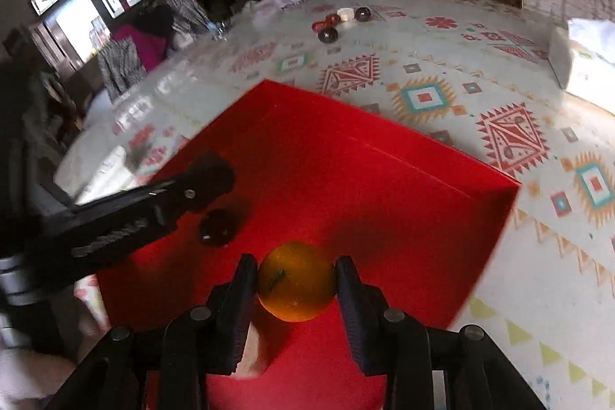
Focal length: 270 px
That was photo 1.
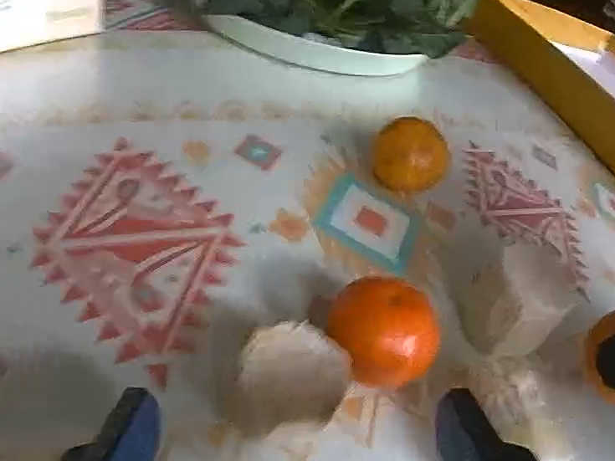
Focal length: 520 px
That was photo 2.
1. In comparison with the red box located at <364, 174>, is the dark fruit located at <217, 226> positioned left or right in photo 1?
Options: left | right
left
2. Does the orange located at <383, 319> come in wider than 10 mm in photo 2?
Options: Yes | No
Yes
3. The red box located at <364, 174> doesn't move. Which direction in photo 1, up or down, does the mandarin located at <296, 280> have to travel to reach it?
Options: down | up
up
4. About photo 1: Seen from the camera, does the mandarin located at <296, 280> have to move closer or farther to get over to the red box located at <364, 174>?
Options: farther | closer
farther
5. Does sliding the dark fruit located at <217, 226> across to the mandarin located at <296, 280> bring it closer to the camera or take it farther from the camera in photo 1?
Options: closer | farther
closer
